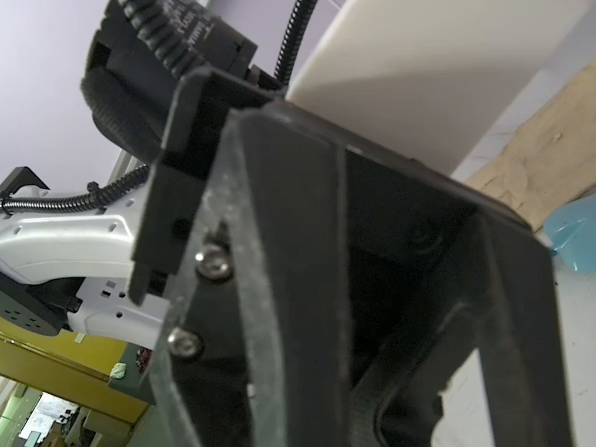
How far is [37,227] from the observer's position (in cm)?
28.0

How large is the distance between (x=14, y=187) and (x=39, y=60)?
34.2 cm

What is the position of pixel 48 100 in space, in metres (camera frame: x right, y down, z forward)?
(-0.377, -0.173, 0.605)

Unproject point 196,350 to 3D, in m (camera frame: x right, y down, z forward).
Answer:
(-0.022, 0.026, 0.085)

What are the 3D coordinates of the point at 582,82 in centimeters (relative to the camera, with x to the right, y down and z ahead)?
(28.8, -13.2, 41.4)

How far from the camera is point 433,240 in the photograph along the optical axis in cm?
9.5

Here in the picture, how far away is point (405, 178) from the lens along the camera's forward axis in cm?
8.8

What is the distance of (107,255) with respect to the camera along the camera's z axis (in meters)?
0.262

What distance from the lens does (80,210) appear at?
0.903 feet

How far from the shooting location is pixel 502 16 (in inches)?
3.00

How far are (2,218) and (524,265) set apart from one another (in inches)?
13.99

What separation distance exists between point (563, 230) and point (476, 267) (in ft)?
1.006

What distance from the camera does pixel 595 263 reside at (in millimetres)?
297

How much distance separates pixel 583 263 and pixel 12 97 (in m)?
0.747

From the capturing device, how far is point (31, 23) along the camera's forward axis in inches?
21.78

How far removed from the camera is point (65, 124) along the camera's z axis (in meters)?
0.623
